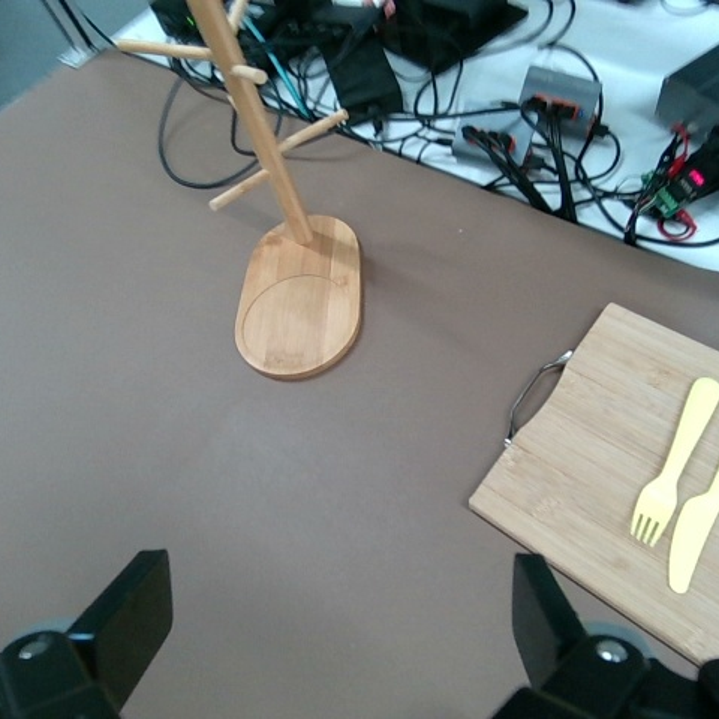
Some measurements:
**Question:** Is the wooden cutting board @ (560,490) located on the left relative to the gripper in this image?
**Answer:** no

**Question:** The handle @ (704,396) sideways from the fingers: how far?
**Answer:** 28 centimeters to the right

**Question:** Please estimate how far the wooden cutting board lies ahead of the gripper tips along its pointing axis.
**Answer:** 30 centimeters

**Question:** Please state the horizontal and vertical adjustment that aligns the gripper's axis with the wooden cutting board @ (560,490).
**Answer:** 16 centimeters to the right and 7 centimeters down

